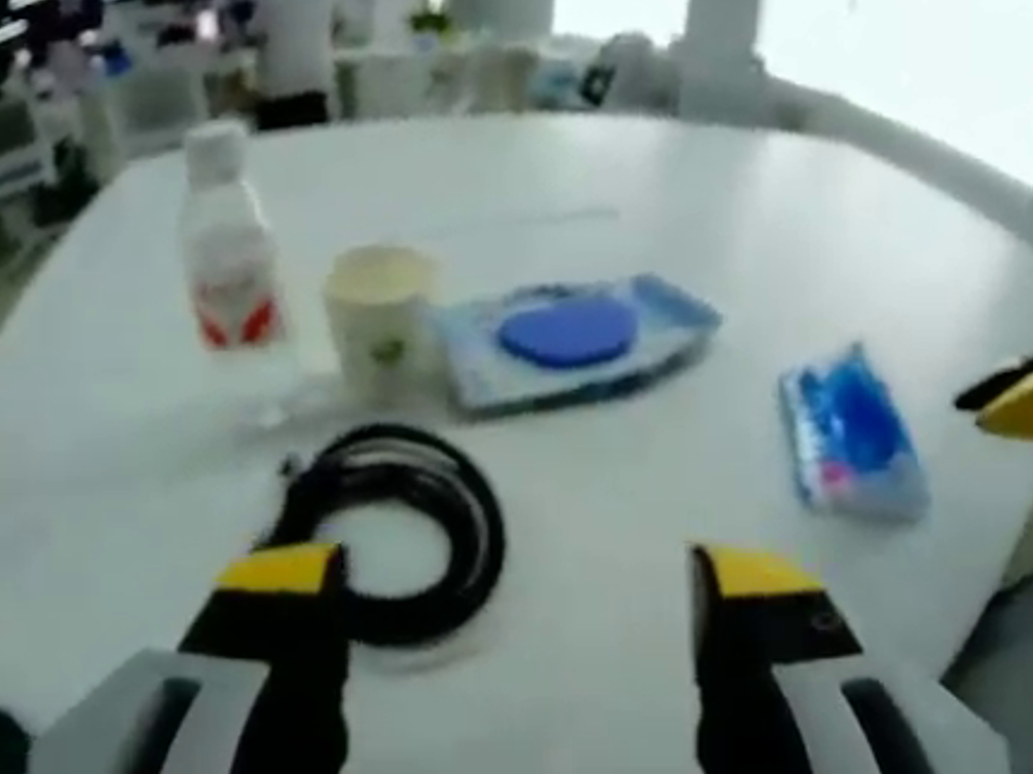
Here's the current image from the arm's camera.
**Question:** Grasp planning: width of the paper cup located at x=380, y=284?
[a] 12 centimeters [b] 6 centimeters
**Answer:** b

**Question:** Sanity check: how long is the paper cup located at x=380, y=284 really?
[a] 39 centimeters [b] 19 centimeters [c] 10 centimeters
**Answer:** c

